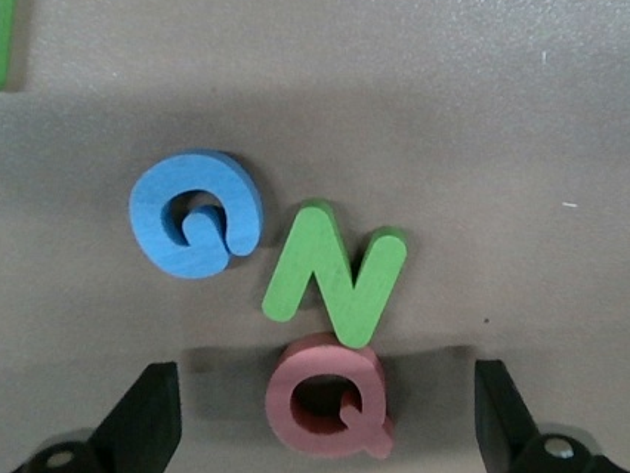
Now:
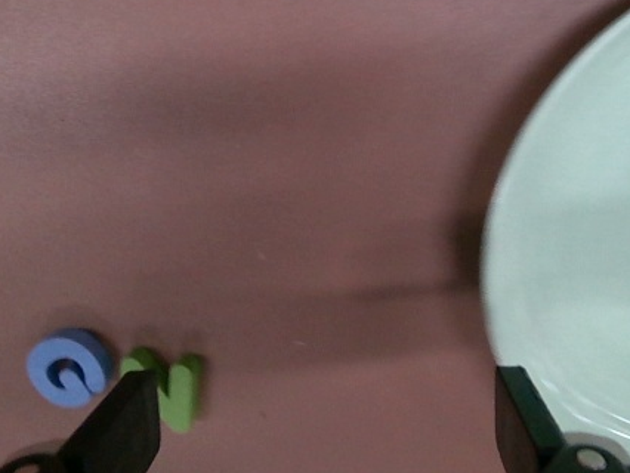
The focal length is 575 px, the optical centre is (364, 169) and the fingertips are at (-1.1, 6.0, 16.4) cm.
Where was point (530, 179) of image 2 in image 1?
out of view
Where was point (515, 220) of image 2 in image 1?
out of view
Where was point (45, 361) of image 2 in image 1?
[164, 192]
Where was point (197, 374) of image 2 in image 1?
[405, 248]
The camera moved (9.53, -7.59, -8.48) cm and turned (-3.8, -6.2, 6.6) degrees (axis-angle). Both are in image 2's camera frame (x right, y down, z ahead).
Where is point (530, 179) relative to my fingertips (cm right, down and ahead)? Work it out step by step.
In image 1: out of view, so can't triangulate
Depth ≈ 19.3 cm
Right of the camera = (x - centre x) · depth / focal length = (530 - 364) · 19.3 / 575 = 5.6 cm
Down from the camera = (y - centre y) · depth / focal length = (179 - 169) · 19.3 / 575 = 0.3 cm
From the fingertips = (right, down, depth) - fingertips = (5.6, 0.3, 19.3) - (-1.1, 6.0, 16.4) = (6.7, -5.7, 2.9) cm
Would the fingertips close on that exact spot? no
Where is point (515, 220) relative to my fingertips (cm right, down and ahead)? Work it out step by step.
In image 1: out of view, so can't triangulate
Depth ≈ 19.3 cm
Right of the camera = (x - centre x) · depth / focal length = (515 - 364) · 19.3 / 575 = 5.1 cm
Down from the camera = (y - centre y) · depth / focal length = (220 - 169) · 19.3 / 575 = 1.7 cm
From the fingertips = (right, down, depth) - fingertips = (5.1, 1.7, 19.3) - (-1.1, 6.0, 16.4) = (6.2, -4.3, 2.9) cm
Would the fingertips close on that exact spot? no
